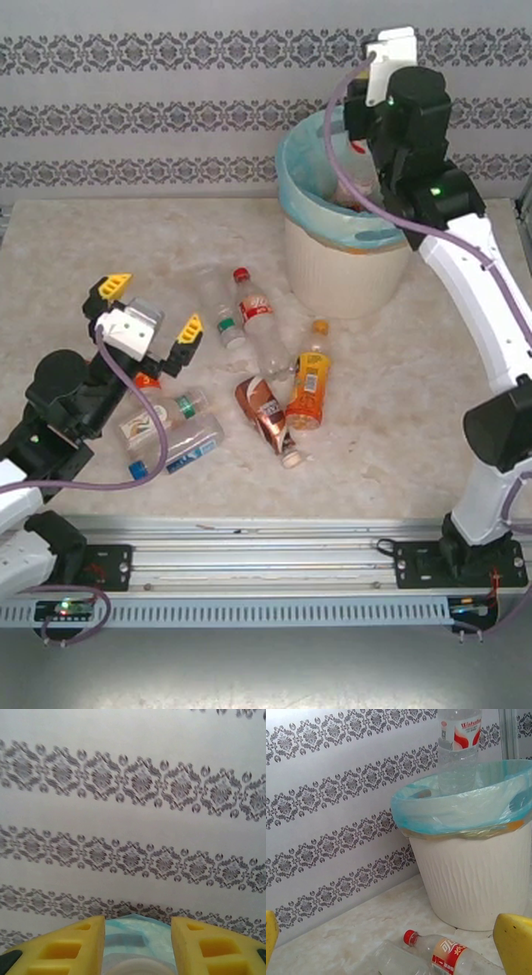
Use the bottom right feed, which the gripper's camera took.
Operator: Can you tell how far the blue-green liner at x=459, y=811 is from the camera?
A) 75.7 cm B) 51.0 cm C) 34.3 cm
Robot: C
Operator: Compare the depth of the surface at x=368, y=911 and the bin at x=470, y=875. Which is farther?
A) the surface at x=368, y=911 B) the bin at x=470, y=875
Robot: A
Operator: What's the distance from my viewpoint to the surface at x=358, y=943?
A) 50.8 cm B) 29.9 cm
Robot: A
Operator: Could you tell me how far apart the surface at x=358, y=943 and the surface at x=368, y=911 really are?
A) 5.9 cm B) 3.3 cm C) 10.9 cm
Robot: C
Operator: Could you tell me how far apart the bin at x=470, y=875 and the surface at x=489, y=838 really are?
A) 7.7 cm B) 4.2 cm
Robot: A
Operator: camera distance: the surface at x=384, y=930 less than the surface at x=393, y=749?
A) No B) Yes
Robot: B
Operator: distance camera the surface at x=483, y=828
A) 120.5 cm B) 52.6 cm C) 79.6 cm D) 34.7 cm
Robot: D
